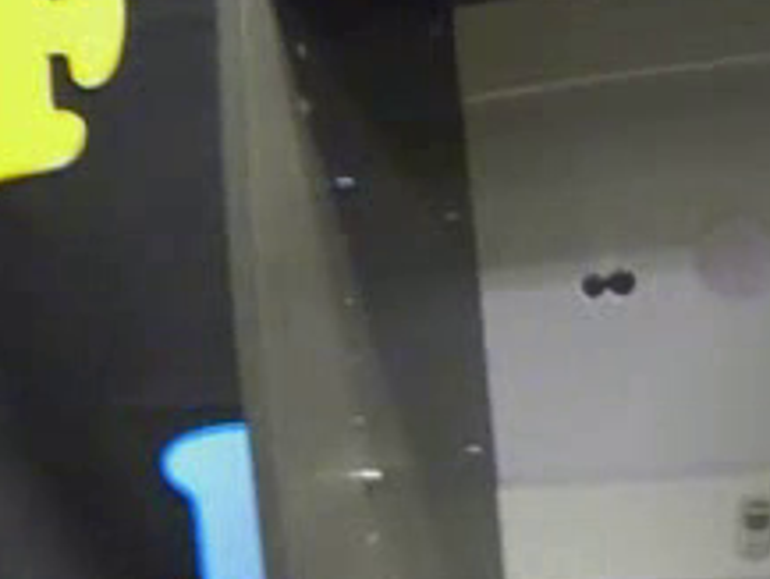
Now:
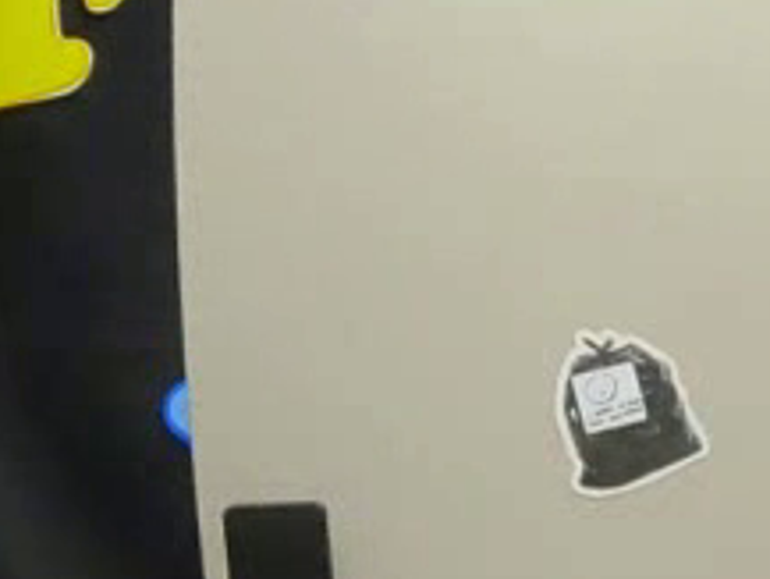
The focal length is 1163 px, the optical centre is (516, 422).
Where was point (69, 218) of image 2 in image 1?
[65, 286]
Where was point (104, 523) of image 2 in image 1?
[110, 575]
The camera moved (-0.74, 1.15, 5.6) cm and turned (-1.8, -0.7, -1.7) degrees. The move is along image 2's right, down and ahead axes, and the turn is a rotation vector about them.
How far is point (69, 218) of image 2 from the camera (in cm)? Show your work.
Same point in image 1: (65, 286)
Lens distortion: too large to triangulate
Estimated depth ≈ 84.4 cm
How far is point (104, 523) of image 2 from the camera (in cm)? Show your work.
Same point in image 1: (110, 575)
Lens distortion: too large to triangulate
Estimated depth ≈ 85.2 cm
